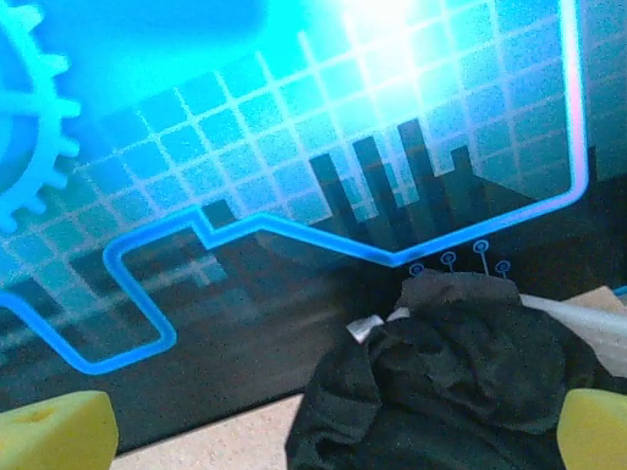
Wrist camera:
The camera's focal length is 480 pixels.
1. Estimate the extra distance from the camera to the spot at [496, 221] compared with the black t-shirt at [449, 427]. A rough figure will do.
12 centimeters
2. What is the depth value of the spot at [226, 189]? A rough figure will do.
44 centimeters
3. How far away does the spot at [623, 330] sit from the point where this was shot? A rough figure will do.
40 centimeters
